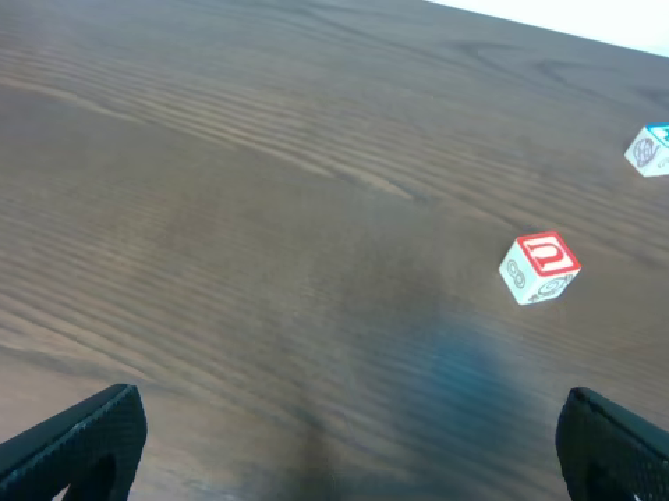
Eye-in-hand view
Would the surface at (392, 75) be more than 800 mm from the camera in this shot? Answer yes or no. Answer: No.
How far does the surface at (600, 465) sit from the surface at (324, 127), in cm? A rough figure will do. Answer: 33 cm.
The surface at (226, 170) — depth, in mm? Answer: 331 mm.
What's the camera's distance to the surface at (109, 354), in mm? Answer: 237 mm.
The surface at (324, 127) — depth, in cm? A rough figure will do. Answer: 37 cm.
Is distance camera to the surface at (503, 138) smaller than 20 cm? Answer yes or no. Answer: No.
